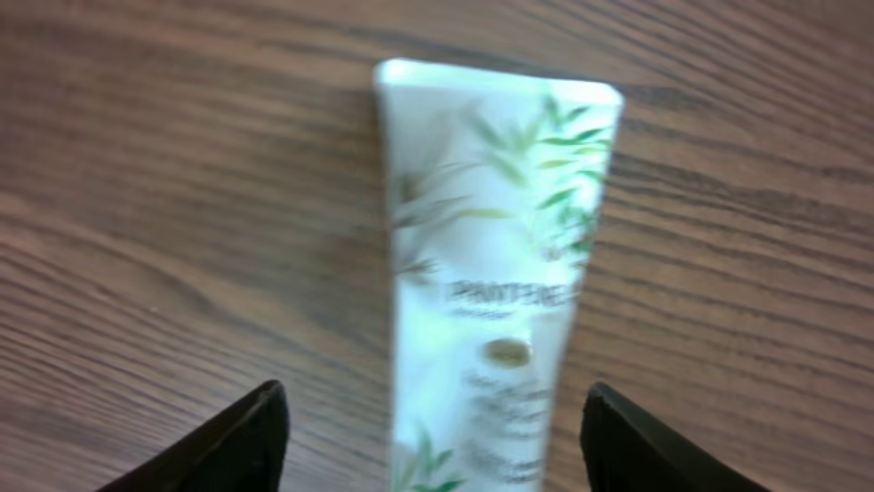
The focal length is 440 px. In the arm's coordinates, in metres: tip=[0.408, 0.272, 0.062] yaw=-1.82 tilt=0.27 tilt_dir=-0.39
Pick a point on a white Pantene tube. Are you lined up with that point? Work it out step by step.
White Pantene tube: pixel (499, 137)
Going straight down, the gripper lands at: (426, 319)
Gap right in the picture ≈ 0.023 m
Gap up in the picture ≈ 0.060 m
Picture right, in the arm's axes = (cos(yaw), sin(yaw)) = (cos(-1.82), sin(-1.82)) = (-0.247, -0.969)
Picture up, in the arm's axes = (-sin(yaw), cos(yaw)) = (0.969, -0.247)
Move = gap right × picture right + gap up × picture up = 0.023 × (-0.247, -0.969) + 0.060 × (0.969, -0.247) = (0.052, -0.037) m
New position = tip + move = (0.408, 0.272) + (0.052, -0.037) = (0.460, 0.235) m
Distance to move = √(0.052² + (-0.037)²) = 0.064 m
Lined up (within 0.02 m)? 0.064 ≥ 0.02, so no
